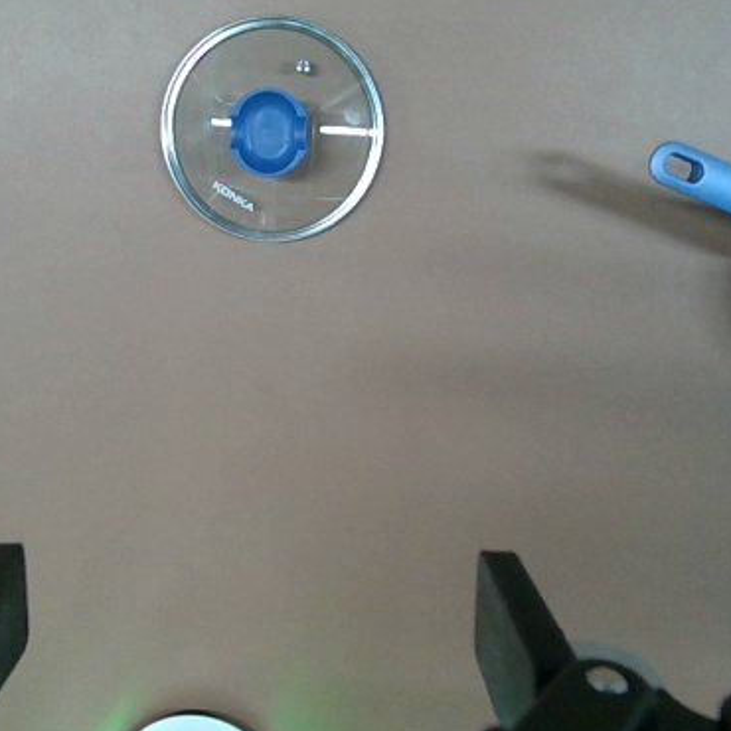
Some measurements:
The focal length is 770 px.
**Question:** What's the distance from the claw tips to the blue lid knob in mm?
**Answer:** 424 millimetres.

